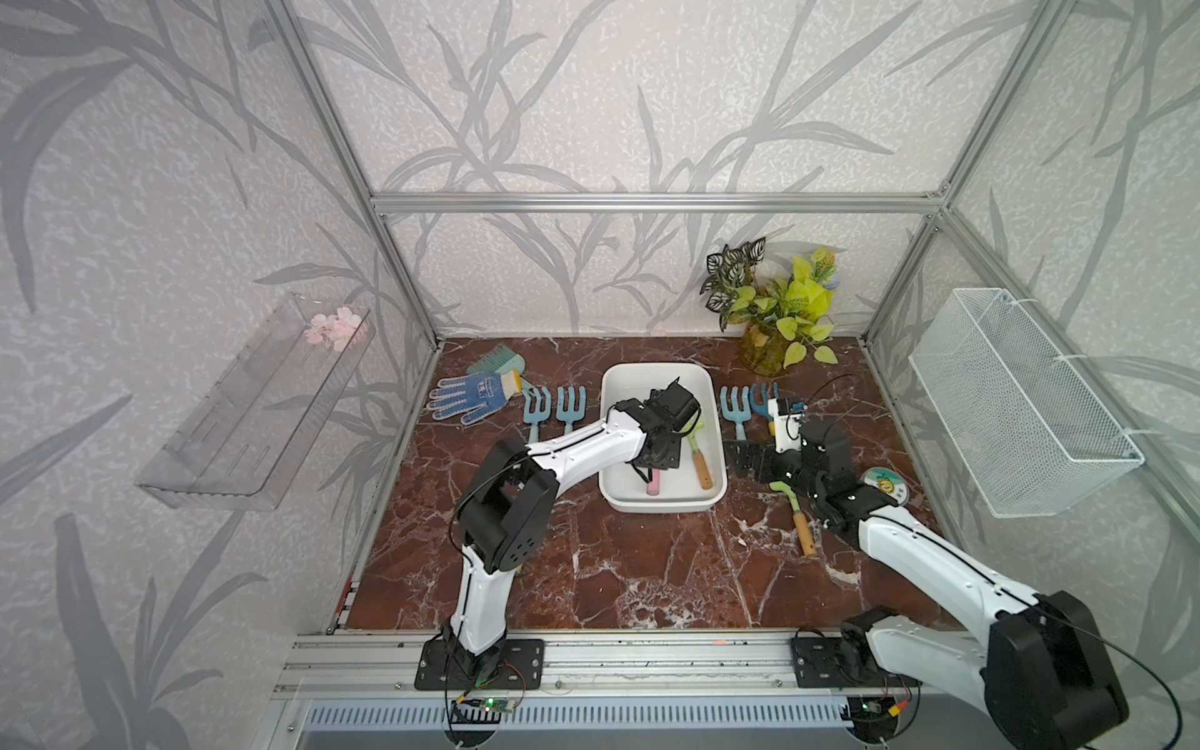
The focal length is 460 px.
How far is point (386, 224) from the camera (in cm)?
99.1
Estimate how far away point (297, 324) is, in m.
0.787
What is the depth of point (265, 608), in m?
0.722
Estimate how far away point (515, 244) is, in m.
1.059
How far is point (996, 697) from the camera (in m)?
0.435
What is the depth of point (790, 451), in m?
0.758
